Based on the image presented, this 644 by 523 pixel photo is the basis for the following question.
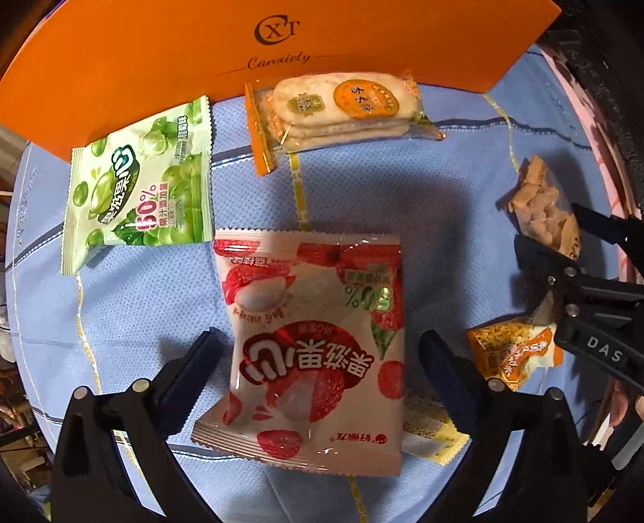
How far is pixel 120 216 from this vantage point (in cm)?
9.1

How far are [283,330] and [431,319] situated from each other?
72 millimetres

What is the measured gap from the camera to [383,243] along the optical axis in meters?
0.104

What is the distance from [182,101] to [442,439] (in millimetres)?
239

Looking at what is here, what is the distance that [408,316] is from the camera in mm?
111

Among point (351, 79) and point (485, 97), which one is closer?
point (351, 79)

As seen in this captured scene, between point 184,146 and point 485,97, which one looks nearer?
point 184,146

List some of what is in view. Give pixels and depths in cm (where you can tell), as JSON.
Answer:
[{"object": "orange box", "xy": [281, 41]}, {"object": "yellow packet", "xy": [430, 434], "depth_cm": 10.1}, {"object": "rice cracker pack", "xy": [343, 109], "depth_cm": 9.5}, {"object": "pink lychee gummy bag", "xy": [313, 334], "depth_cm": 9.0}, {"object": "green grape gummy bag", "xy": [137, 190], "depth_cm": 9.5}, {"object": "small orange snack packet", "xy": [511, 353], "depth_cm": 9.8}]

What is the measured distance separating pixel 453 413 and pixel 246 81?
0.180m

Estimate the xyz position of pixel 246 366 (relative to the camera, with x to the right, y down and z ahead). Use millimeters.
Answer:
(-28, 39, 87)

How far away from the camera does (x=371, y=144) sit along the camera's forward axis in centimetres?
11.6

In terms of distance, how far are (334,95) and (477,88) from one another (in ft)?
0.406

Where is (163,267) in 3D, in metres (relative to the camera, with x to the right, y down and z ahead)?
(-0.078, 0.001, 0.107)

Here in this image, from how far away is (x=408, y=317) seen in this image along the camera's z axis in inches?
4.38

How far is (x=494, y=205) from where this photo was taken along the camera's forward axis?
0.118 metres

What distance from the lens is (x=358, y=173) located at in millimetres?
114

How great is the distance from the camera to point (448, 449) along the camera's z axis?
0.100 m
